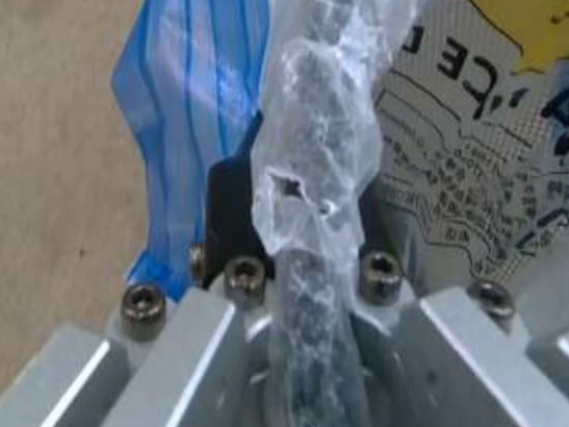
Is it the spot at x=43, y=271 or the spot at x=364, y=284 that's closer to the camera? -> spot at x=364, y=284
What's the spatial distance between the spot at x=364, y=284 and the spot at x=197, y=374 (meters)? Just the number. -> 0.041
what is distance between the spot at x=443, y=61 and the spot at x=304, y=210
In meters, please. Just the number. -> 0.146
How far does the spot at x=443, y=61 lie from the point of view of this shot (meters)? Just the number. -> 0.227
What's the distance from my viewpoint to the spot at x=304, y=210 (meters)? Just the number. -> 0.107
